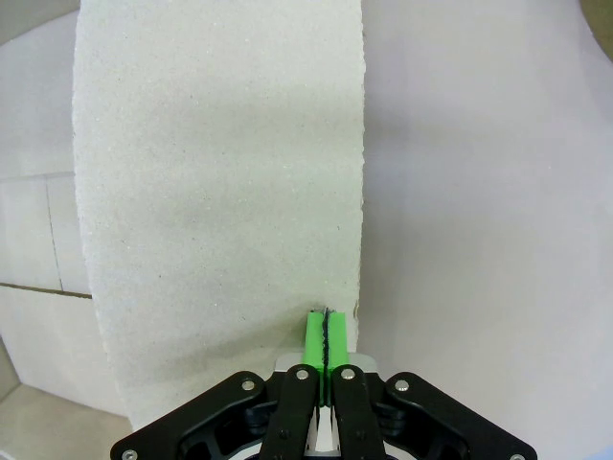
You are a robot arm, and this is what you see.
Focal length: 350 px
Along the viewing direction, how far away is the surface at <443, 285>?
205mm

So how far is the surface at <443, 285> from the surface at <160, 14>?
205mm

How far is the surface at <160, 14> from me, looking through this camera?
90mm

Report the depth value at the surface at <374, 138>.
187mm

Estimate how far from the lens the surface at <440, 266> is.
203mm

what depth is the surface at <392, 152> at
189mm

What distance is the surface at <392, 173> from the camera at?
192mm

